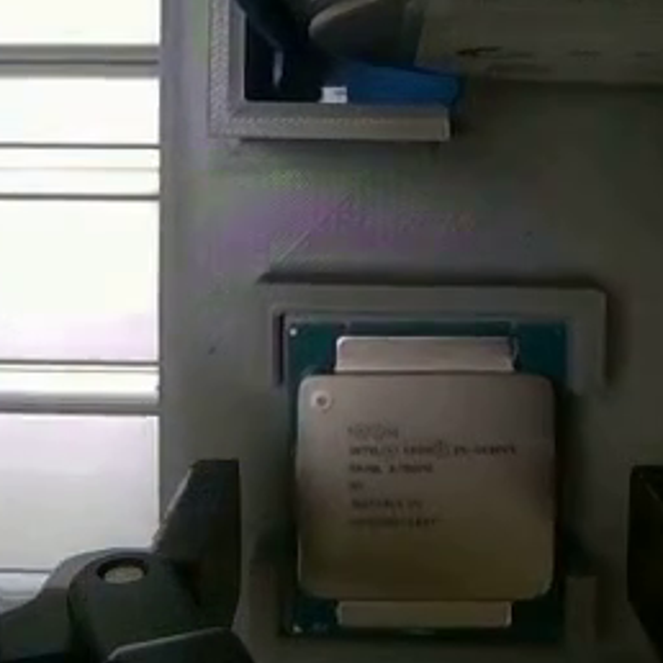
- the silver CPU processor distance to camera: 6.4 inches
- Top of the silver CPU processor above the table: 0.7 inches
